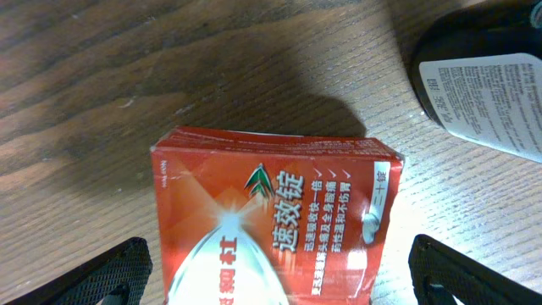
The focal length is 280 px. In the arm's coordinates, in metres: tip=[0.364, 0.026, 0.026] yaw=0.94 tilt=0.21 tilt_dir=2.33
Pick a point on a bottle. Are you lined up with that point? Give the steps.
Bottle: pixel (477, 67)
Going straight down, the gripper lands at: (270, 247)
Gap right in the picture ≈ 0.060 m
Gap up in the picture ≈ 0.061 m
Picture right, in the arm's axes = (cos(yaw), sin(yaw)) = (cos(0.94), sin(0.94)) = (0.590, 0.808)
Picture up, in the arm's axes = (-sin(yaw), cos(yaw)) = (-0.808, 0.590)
Move = gap right * picture right + gap up * picture up = 0.060 * (0.590, 0.808) + 0.061 * (-0.808, 0.590) = (-0.014, 0.084) m
New position = tip + move = (0.364, 0.026) + (-0.014, 0.084) = (0.350, 0.110) m
Length of the move = sqrt((-0.014)^2 + 0.084^2) = 0.085 m
Lined up (within 0.02 m)? 0.085 >= 0.02, so no
